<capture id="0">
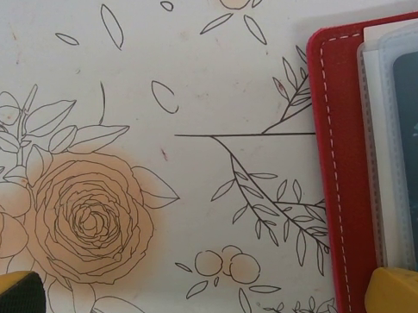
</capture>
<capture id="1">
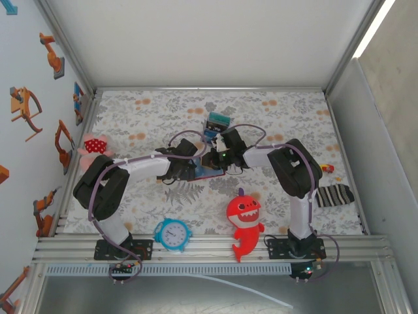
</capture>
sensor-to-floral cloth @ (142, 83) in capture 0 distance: 96 millimetres.
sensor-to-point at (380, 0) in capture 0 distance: 90 millimetres.
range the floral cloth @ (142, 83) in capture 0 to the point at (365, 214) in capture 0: 71 millimetres.
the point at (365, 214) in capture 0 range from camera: 91 millimetres.
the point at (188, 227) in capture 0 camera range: 99 millimetres.
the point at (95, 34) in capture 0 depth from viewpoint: 95 millimetres.
